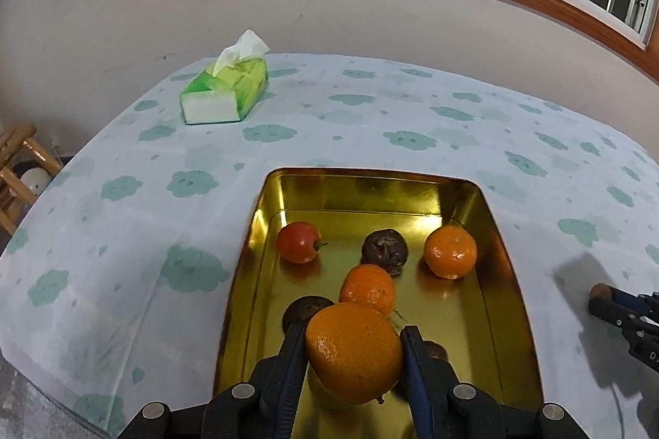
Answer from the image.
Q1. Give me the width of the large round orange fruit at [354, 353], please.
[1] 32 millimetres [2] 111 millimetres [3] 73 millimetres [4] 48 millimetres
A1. [1]

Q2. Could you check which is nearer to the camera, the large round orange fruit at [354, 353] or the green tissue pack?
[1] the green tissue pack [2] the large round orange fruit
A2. [2]

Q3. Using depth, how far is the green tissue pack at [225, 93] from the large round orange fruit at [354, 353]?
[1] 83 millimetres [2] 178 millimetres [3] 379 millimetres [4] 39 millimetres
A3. [3]

